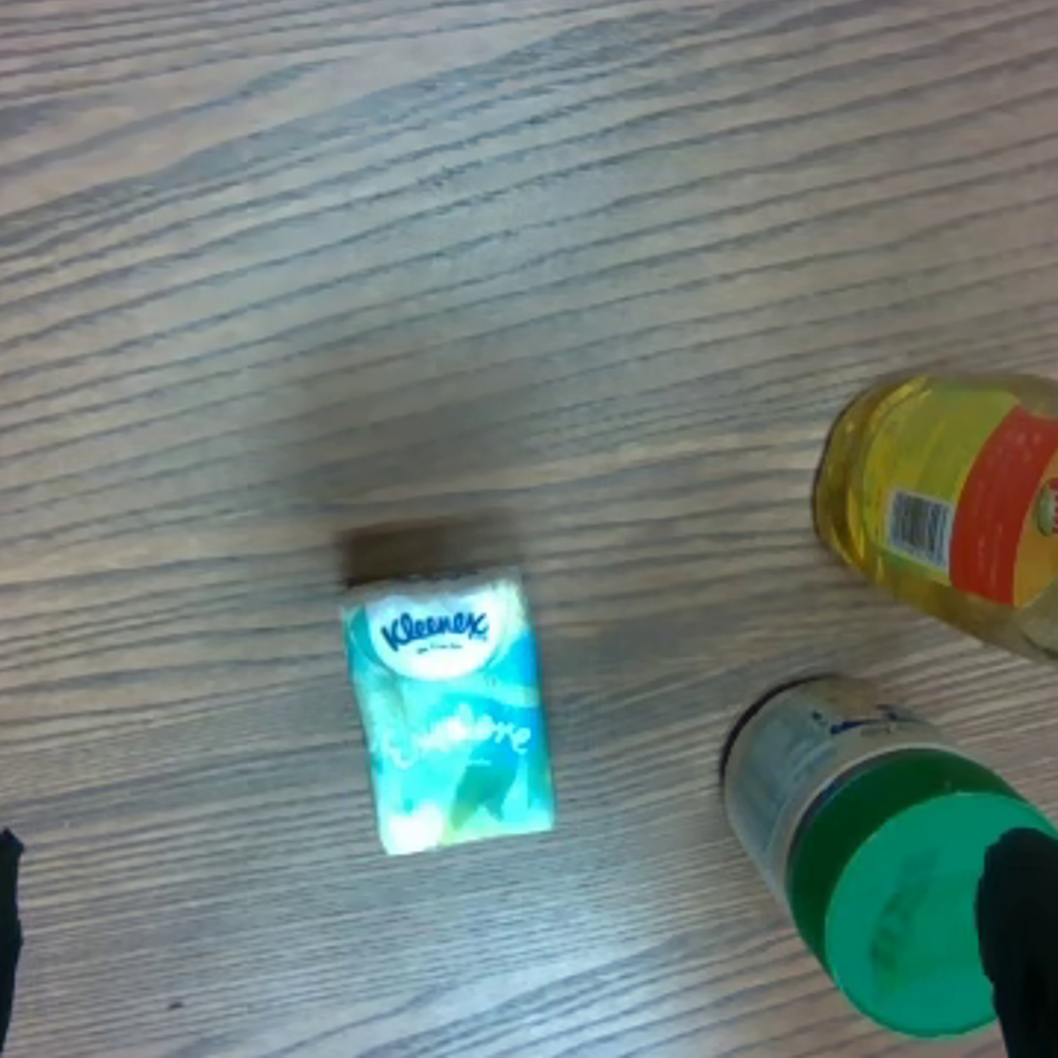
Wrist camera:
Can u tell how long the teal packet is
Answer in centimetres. About 7.5 cm.
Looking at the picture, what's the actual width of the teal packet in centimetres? My estimate is 4.9 cm.
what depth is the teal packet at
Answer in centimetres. 26.3 cm from the camera.
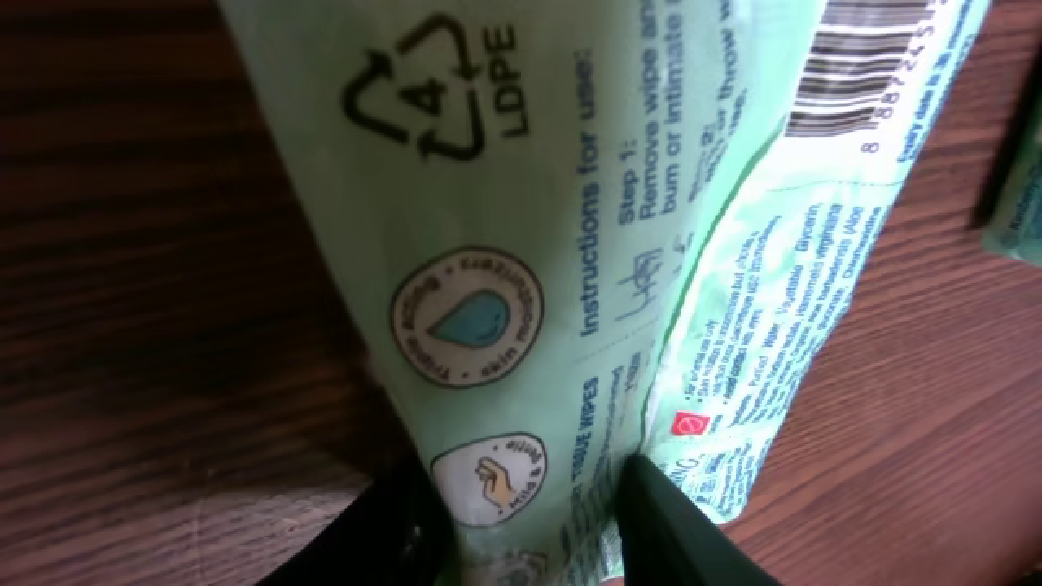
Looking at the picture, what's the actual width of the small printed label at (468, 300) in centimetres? My estimate is 1.9 cm.
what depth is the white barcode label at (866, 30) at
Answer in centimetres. 7.8 cm from the camera.
